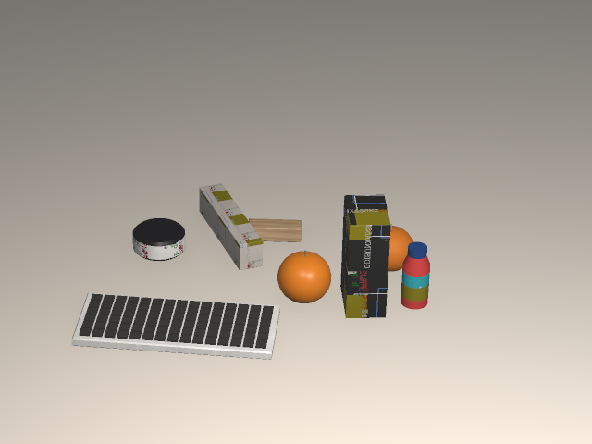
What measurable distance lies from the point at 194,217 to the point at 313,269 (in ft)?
1.10

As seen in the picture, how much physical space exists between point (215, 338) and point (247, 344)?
0.05 metres

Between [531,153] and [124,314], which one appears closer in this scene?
[124,314]

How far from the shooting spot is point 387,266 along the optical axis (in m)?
2.83

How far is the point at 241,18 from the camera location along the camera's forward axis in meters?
3.82

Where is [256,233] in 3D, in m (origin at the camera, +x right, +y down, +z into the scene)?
(-0.063, 0.019, 2.995)

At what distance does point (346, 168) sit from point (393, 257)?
36.8cm

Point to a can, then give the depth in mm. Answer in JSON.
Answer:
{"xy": [158, 239], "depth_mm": 2999}

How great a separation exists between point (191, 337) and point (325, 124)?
749 millimetres

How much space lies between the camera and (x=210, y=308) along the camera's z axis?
9.396 feet

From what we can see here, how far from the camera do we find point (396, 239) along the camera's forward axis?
2957 mm

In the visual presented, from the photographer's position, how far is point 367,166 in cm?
329.2

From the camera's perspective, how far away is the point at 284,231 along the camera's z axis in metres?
3.06

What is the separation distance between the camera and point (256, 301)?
2.91m

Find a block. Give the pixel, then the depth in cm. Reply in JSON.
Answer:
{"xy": [277, 229], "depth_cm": 305.4}

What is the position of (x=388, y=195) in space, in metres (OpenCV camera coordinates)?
(0.158, -0.045, 3.206)

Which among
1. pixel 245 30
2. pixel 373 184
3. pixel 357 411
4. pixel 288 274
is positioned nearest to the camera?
pixel 357 411

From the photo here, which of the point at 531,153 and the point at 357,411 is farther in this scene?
the point at 531,153

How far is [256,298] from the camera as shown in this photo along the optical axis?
292.0 cm
